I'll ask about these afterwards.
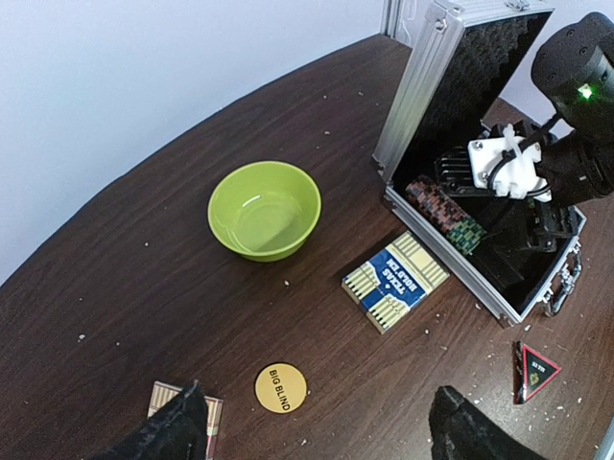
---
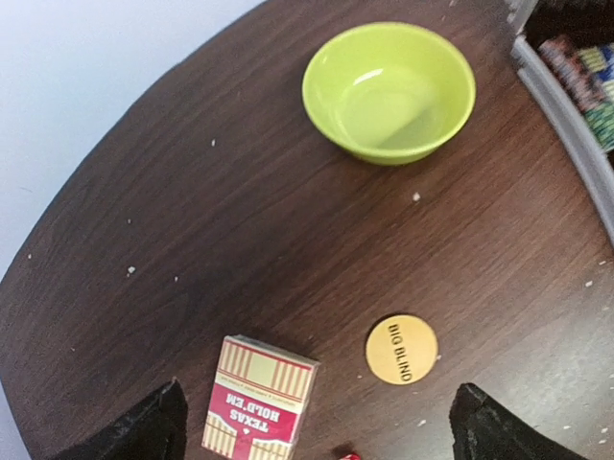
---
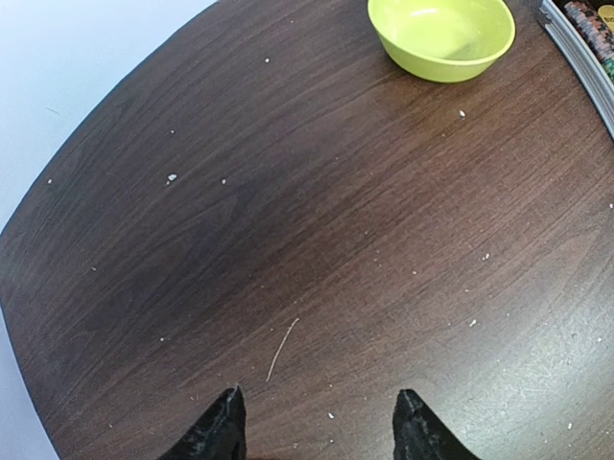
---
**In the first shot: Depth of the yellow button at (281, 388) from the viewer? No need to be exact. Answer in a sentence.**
The yellow button at (281, 388) is at a depth of 277 mm.

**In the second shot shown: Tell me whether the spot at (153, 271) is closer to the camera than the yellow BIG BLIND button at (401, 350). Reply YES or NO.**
NO

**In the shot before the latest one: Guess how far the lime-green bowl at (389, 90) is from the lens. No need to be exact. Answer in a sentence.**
The lime-green bowl at (389, 90) is at a depth of 230 mm.

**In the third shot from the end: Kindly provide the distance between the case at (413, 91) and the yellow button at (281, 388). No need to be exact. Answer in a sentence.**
The 3D distance between the case at (413, 91) and the yellow button at (281, 388) comes to 285 mm.

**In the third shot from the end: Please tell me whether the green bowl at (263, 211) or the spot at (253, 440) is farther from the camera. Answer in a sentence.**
Checking the green bowl at (263, 211) against the spot at (253, 440), the farther from the camera turns out to be the green bowl at (263, 211).

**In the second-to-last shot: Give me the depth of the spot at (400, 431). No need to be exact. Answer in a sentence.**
The spot at (400, 431) sits 191 mm from the camera.

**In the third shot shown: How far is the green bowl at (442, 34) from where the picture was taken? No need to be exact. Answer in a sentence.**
The range from the camera to the green bowl at (442, 34) is 228 mm.

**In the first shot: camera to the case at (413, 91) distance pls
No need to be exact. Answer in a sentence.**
Measured from the camera, the case at (413, 91) is 238 mm away.

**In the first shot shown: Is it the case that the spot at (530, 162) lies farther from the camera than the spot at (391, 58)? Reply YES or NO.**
NO

